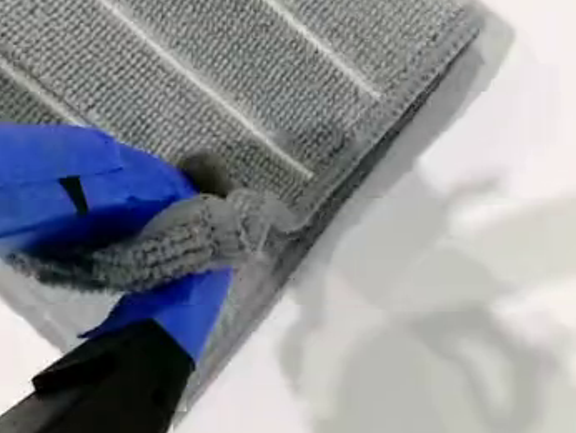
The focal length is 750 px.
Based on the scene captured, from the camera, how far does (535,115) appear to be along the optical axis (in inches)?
6.72

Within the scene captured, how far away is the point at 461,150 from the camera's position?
0.579 feet

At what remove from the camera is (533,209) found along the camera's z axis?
0.175m

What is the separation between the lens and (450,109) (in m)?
0.174

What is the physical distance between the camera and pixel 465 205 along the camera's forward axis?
0.589 feet

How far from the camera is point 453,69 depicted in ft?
0.562

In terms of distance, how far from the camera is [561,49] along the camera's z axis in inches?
6.42

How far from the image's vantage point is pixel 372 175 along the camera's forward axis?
18.4 centimetres
